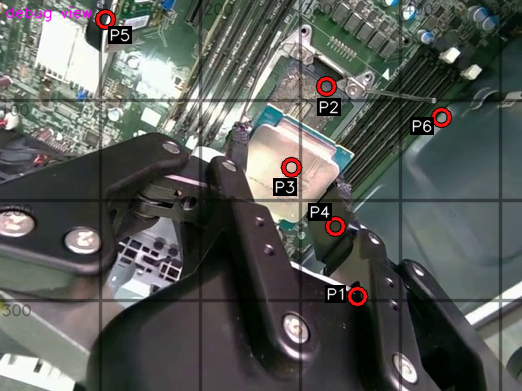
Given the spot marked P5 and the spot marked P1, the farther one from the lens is the spot marked P5.
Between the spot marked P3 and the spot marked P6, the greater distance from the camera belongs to the spot marked P6.
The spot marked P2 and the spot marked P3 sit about 11.7cm from each other.
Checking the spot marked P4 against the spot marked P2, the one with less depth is the spot marked P4.
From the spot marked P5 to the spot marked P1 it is 16.9cm.
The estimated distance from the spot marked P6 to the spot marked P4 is 16.7cm.
